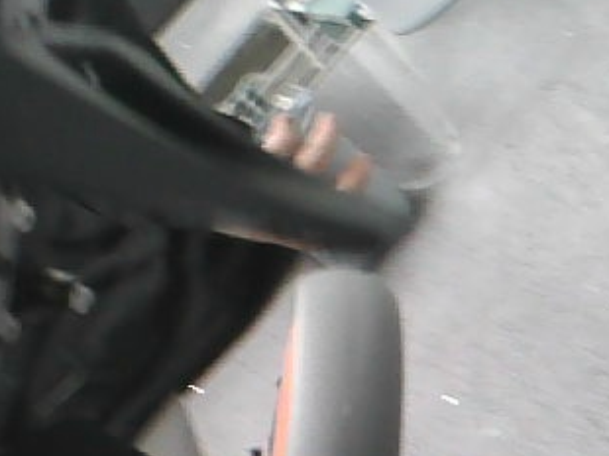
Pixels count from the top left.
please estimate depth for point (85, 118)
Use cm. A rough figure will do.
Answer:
17
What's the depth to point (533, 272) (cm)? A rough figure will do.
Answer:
61
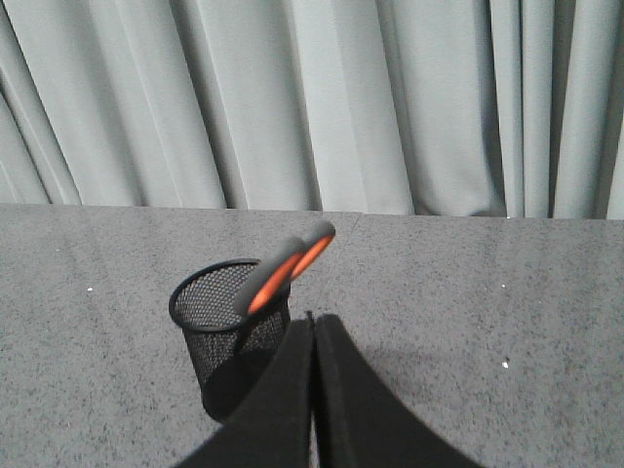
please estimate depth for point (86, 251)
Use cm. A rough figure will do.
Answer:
65
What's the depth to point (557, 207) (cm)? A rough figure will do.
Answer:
60
